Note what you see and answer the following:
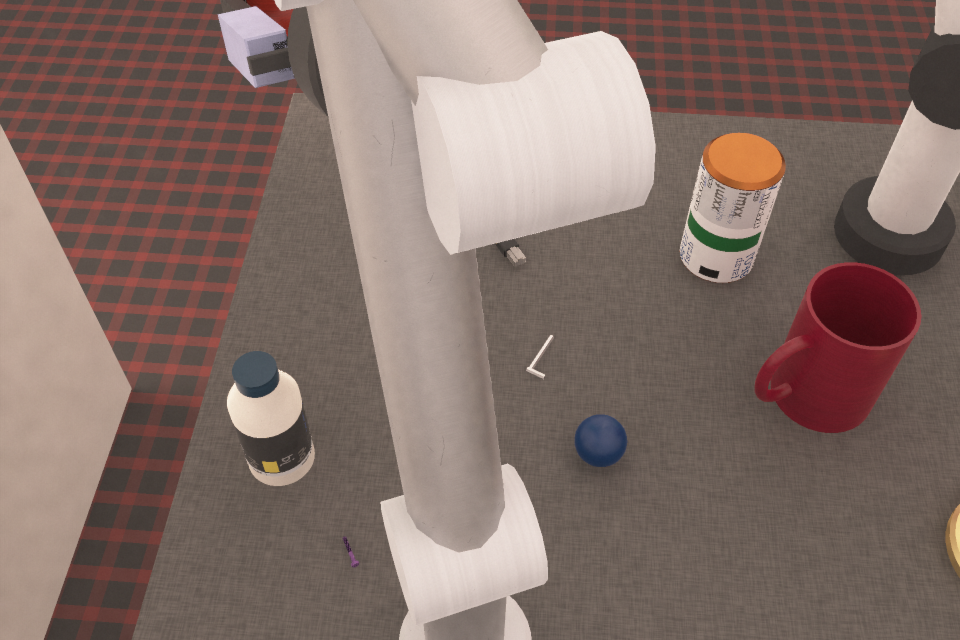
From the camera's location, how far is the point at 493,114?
325 mm

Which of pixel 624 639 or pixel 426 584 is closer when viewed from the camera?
pixel 426 584

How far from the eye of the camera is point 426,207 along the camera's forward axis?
0.38m

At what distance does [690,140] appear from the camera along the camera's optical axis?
0.98 metres

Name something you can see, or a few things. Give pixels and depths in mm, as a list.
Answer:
- bottle (270,420): 681 mm
- plug (511,252): 879 mm

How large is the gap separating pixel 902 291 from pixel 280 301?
1.641 feet

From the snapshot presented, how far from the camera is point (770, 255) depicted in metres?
0.89

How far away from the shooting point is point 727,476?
29.64 inches

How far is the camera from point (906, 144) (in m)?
0.80

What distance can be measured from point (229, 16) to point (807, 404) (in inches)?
19.95

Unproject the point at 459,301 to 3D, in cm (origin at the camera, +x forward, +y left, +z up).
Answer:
(41.4, 0.9, 0.8)

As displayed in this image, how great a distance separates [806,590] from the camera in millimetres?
698

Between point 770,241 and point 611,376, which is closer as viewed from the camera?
point 611,376

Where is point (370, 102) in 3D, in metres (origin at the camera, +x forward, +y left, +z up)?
(0.356, 0.039, 0.078)

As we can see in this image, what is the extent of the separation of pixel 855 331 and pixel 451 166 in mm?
562

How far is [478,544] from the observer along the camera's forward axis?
0.49 meters

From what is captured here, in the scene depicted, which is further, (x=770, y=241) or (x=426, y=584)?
(x=770, y=241)

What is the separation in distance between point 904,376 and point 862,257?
4.74 inches
